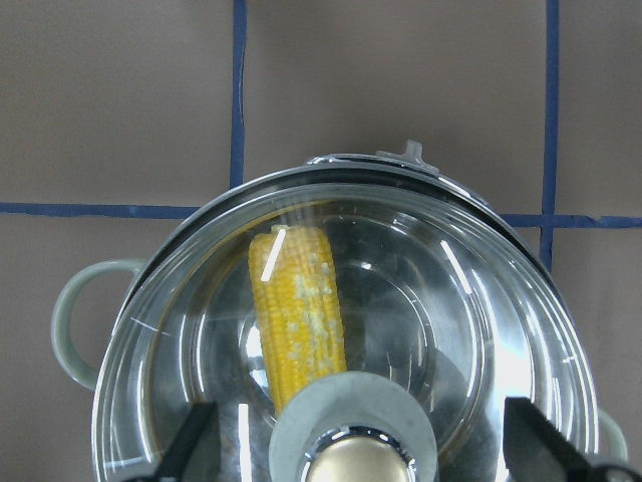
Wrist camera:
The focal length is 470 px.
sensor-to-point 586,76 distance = 35.6 cm
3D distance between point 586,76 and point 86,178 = 39.0 cm
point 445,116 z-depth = 35.6 cm
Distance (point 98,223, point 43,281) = 6.3 cm
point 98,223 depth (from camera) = 35.9 cm
